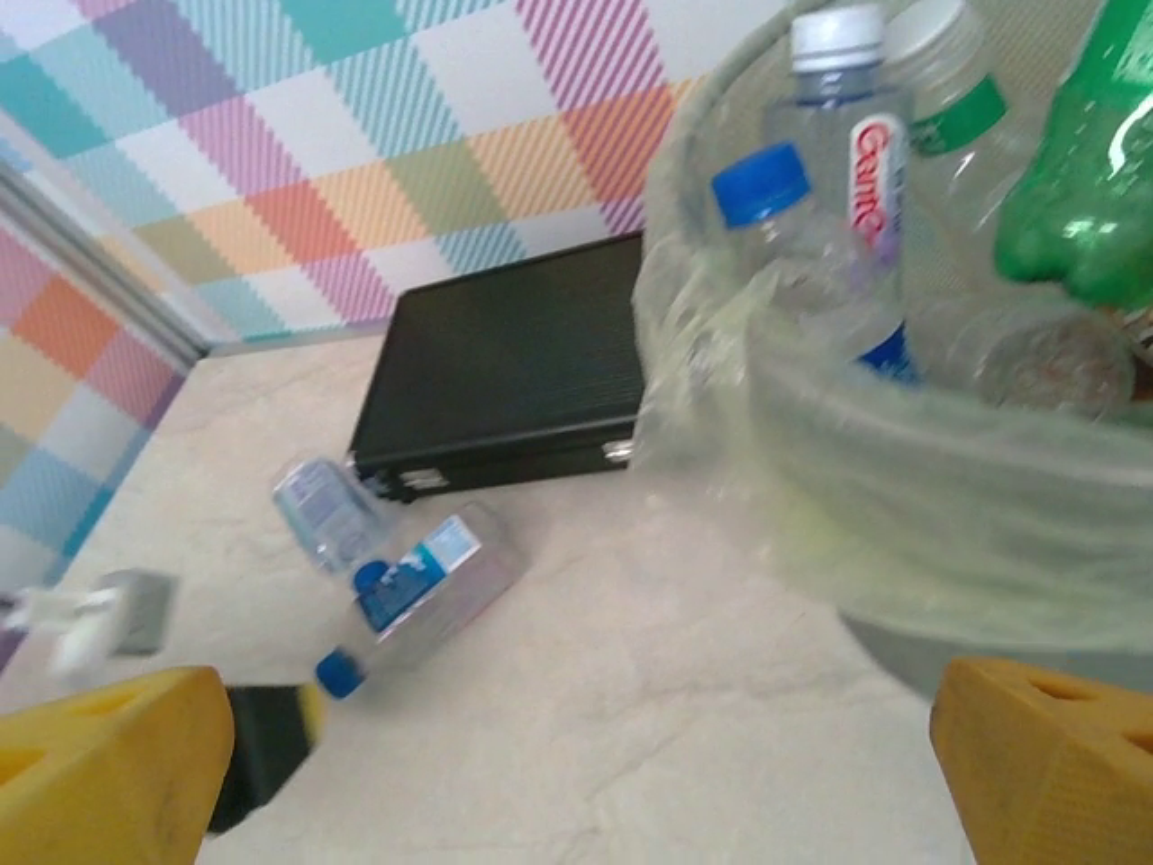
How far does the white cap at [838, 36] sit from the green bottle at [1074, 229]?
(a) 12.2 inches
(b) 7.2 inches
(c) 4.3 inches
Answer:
(c) 4.3 inches
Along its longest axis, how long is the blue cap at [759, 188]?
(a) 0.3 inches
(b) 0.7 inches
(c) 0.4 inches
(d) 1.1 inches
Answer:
(d) 1.1 inches
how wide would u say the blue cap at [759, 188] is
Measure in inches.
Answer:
0.8 inches
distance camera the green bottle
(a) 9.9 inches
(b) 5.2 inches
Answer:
(a) 9.9 inches
